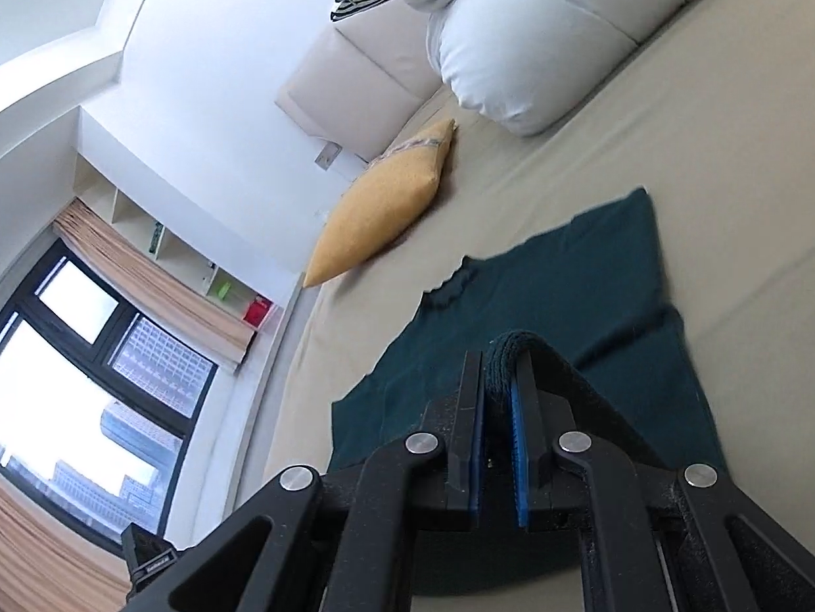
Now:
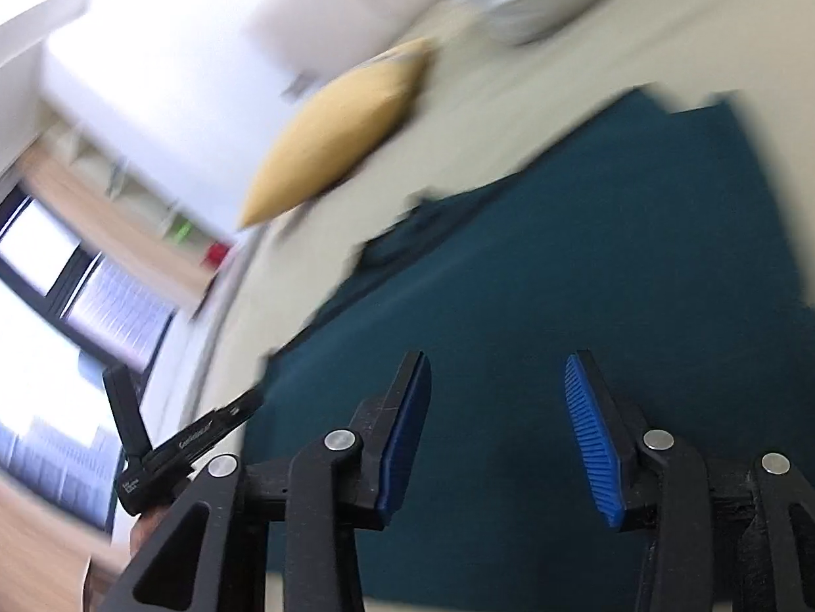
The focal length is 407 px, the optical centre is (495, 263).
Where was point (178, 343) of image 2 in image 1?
[221, 397]
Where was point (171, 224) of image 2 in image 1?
[213, 282]
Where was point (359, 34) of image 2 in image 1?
[383, 108]
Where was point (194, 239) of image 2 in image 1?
[235, 296]
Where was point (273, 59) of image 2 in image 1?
[305, 132]
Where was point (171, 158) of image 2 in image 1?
[212, 223]
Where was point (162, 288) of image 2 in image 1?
[203, 343]
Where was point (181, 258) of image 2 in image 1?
[224, 314]
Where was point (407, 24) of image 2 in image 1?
[427, 98]
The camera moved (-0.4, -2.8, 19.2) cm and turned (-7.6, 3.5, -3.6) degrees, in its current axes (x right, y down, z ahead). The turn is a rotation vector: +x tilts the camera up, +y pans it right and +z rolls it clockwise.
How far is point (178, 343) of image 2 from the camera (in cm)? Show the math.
In image 1: (221, 397)
Lens distortion: too large to triangulate
Depth by eye ≈ 210.9 cm
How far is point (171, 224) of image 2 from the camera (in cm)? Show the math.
In image 1: (213, 282)
Lens distortion: too large to triangulate
Depth by eye ≈ 219.7 cm
